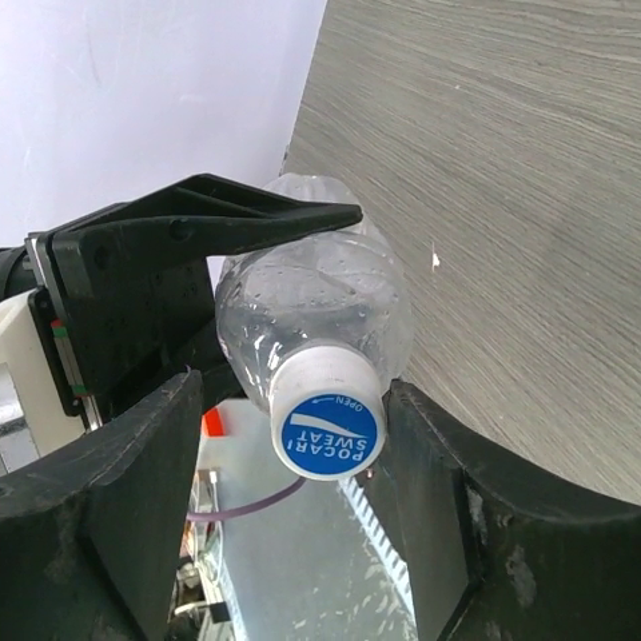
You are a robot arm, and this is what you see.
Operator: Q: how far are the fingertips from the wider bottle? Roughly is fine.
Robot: About 4 centimeters
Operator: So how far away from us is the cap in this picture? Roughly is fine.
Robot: About 14 centimeters
